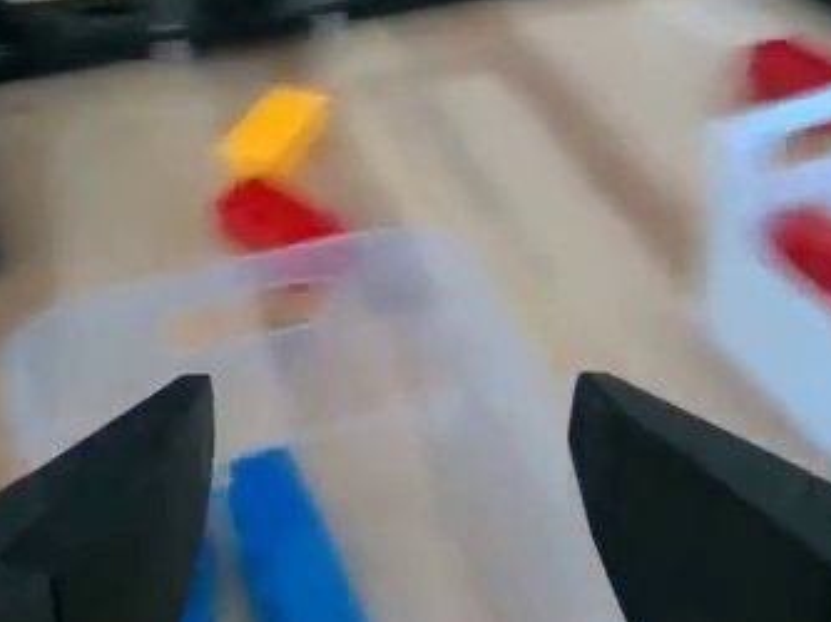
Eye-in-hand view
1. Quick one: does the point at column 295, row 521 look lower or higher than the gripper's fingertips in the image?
lower
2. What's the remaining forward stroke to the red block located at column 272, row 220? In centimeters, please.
26
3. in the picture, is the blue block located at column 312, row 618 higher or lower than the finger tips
lower
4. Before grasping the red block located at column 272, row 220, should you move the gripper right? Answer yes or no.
no
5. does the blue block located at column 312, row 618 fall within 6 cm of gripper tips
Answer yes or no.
no
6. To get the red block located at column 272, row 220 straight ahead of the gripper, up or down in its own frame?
down
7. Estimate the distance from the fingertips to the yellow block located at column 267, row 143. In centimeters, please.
32
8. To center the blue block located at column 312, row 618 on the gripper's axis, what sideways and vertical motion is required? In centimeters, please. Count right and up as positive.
-1, -10
